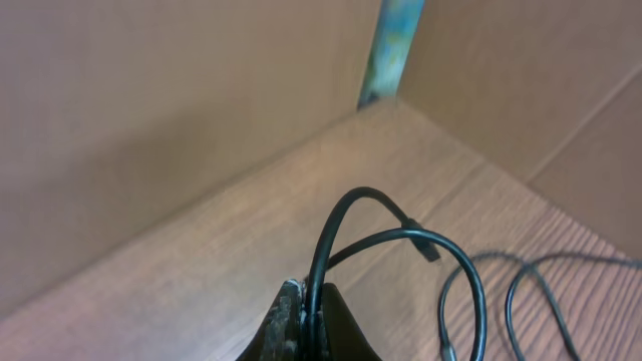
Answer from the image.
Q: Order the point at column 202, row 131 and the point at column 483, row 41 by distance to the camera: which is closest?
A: The point at column 202, row 131.
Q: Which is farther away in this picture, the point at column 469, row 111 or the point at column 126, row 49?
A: The point at column 469, row 111.
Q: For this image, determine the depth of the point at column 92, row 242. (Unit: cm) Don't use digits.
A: Twenty-eight centimetres.
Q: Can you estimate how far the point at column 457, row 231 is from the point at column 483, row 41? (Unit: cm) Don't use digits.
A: Twenty-one centimetres.
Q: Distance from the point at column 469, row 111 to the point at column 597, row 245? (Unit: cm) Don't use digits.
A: Twenty centimetres.
